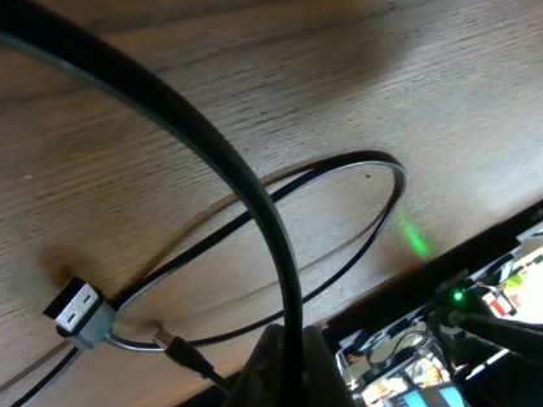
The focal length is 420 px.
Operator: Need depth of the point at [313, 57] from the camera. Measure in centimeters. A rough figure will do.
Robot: About 9 cm.
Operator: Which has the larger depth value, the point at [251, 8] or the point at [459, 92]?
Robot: The point at [459, 92].
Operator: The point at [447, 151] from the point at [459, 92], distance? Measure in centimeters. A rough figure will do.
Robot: About 4 cm.
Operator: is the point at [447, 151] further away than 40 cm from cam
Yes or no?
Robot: No.
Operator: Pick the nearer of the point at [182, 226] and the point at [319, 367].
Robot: The point at [319, 367].
